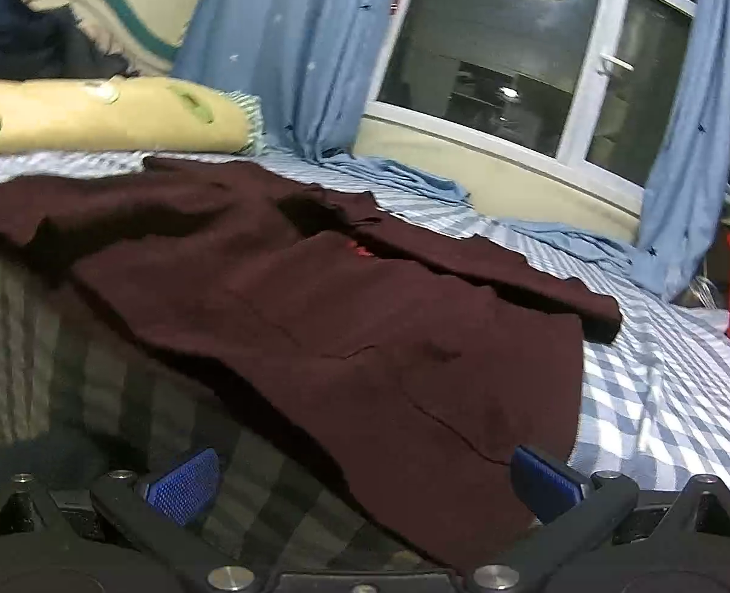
i need the depth for the spot at pixel <290, 70>
[A] 240.3 inches
[B] 62.9 inches
[C] 123.0 inches
[D] 32.2 inches
Answer:
B
Quick one: depth of the spot at pixel <407, 353>?
[A] 6.7 inches
[B] 13.9 inches
[C] 9.6 inches
Answer:
C
Give the depth of the spot at pixel <538, 182> relative to the camera.
[A] 36.8 inches
[B] 13.0 inches
[C] 21.9 inches
[D] 62.0 inches
Answer:
D
